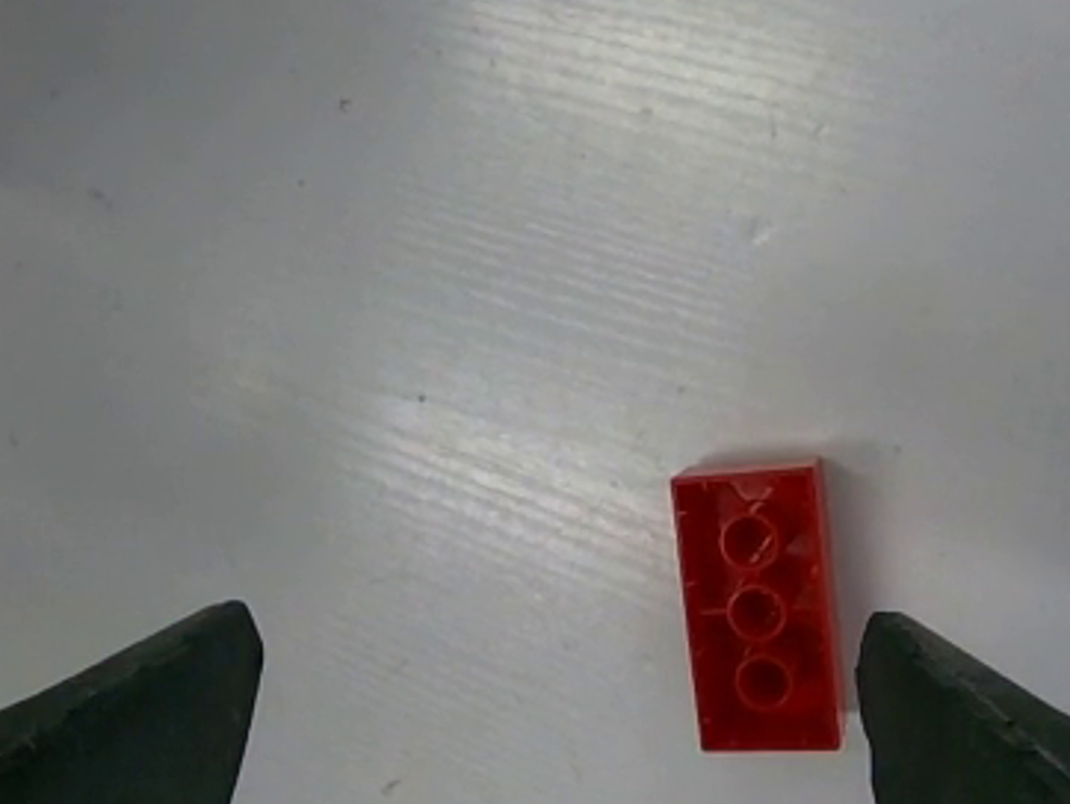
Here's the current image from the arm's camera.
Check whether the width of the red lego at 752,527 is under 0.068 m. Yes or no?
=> yes
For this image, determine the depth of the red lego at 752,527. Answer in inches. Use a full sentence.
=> Looking through the camera, the red lego at 752,527 is about 10.1 in away.
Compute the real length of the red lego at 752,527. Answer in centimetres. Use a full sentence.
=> The estimated length of the red lego at 752,527 is 6.4 cm.
